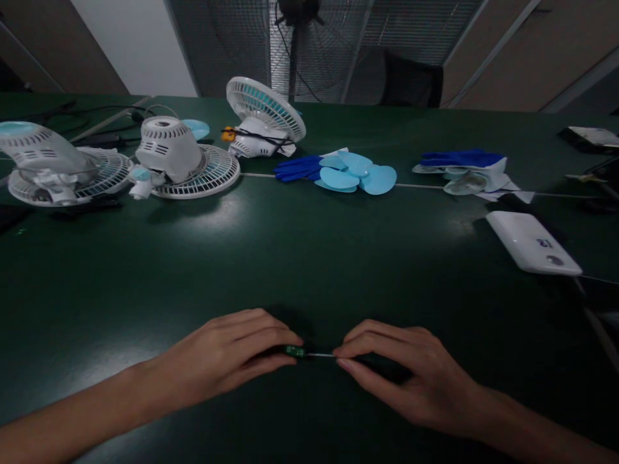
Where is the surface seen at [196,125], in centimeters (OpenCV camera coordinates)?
(-34.1, -43.2, 54.1)

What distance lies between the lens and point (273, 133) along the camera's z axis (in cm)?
44.5

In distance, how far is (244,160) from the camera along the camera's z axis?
499 mm

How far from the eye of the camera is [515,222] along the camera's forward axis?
419mm

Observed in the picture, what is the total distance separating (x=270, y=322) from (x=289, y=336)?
25mm

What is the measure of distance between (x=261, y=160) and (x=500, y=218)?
0.532 meters

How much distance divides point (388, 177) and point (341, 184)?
0.114 metres

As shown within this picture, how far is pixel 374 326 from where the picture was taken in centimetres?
23.4

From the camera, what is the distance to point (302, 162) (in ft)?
1.609

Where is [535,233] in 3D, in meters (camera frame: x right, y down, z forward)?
(0.383, 0.002, 0.403)

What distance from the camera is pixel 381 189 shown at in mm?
449

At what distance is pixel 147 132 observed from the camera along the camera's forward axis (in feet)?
0.956

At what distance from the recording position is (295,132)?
18.10 inches

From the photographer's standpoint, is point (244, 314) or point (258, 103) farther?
point (258, 103)

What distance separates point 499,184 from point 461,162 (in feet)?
0.349

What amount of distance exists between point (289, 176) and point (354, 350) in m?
0.412

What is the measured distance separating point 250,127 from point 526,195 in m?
0.646

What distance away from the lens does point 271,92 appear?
359mm

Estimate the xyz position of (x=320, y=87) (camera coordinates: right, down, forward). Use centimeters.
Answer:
(6.7, -125.5, 125.4)
